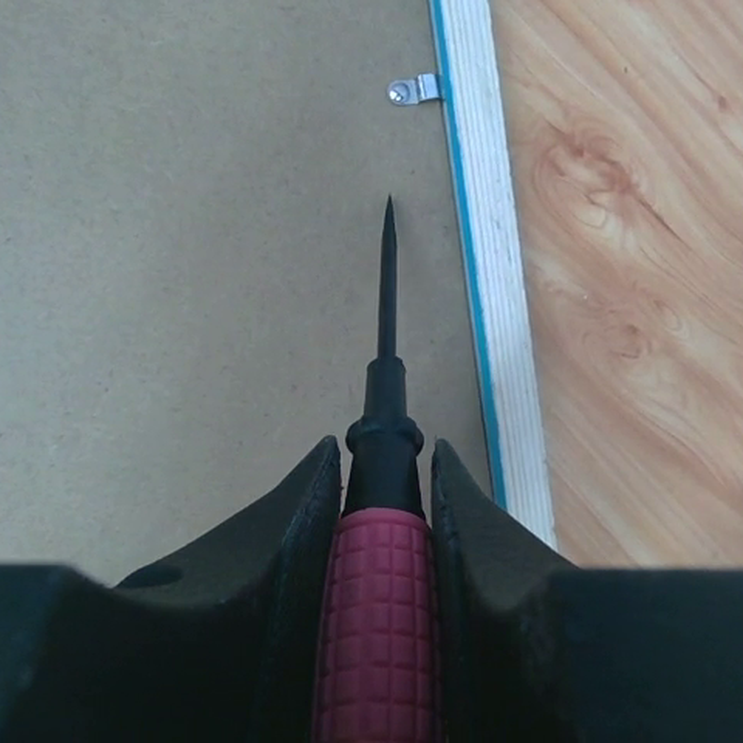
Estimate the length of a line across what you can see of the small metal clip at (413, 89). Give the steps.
True size ≈ 1.6 cm
Edges: (388, 95), (438, 85)
Apparent size = √((438 - 388)² + (95 - 85)²) = 51 px
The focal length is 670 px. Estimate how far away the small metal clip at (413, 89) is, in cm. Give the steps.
Depth = focal length · true size / apparent size = 670 · 1.6 / 51 = 21.0 cm
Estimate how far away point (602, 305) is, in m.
0.23
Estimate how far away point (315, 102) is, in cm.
20.5
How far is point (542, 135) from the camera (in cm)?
22.1
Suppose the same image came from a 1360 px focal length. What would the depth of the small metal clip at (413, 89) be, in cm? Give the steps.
Depth = focal length · true size / apparent size = 1360 · 1.6 / 51 = 42.7 cm
